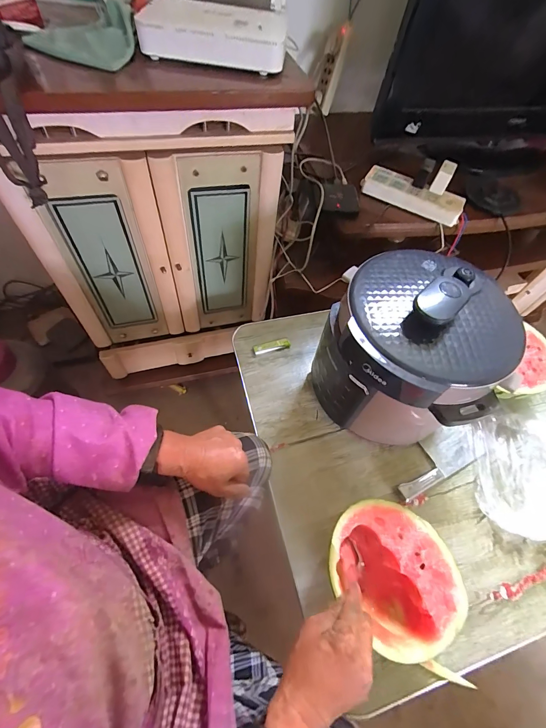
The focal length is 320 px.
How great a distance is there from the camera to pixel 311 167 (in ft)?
2.683

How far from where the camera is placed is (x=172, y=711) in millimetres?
356

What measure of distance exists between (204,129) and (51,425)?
0.486 m

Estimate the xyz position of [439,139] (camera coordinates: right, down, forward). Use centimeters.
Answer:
(45.0, -60.9, 87.6)

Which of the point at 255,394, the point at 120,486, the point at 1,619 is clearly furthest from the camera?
the point at 255,394

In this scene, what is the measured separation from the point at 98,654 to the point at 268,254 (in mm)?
734

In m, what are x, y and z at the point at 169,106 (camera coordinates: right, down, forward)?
(-0.148, -0.368, 0.462)

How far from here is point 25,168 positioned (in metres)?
0.487

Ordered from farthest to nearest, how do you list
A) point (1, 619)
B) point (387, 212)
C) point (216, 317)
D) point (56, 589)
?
point (216, 317)
point (387, 212)
point (56, 589)
point (1, 619)

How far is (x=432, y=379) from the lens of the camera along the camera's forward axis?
1.376ft

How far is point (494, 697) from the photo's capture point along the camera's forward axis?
0.781 m

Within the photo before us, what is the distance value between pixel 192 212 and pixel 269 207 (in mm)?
157

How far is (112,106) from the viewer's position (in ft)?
1.445

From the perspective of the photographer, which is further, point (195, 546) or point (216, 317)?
point (216, 317)

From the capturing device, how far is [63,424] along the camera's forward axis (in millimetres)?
345

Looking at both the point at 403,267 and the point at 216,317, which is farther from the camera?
the point at 216,317

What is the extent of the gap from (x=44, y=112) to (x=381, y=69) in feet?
2.831

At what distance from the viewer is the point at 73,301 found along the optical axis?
75.6 cm

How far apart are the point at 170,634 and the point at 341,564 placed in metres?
0.232

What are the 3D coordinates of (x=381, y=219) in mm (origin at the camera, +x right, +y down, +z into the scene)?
(247, -330, 738)

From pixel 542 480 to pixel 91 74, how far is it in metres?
0.981

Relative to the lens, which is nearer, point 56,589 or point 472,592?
point 56,589

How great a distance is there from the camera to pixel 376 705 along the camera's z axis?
1.403 ft
